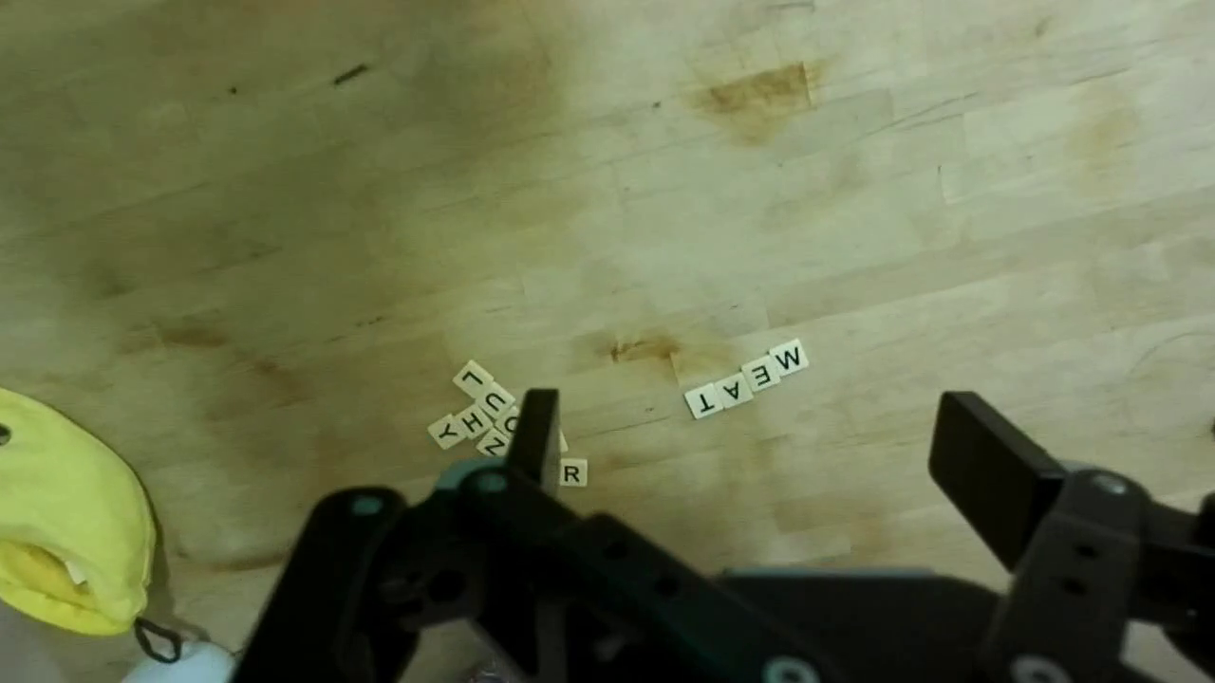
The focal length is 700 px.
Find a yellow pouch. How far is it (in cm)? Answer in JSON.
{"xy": [77, 494], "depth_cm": 44.2}
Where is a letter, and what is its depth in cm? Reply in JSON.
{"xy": [734, 389], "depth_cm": 41.6}
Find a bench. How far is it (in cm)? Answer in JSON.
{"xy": [854, 238], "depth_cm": 38.7}
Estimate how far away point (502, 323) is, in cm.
41.7
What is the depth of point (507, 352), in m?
0.42
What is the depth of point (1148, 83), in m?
0.35
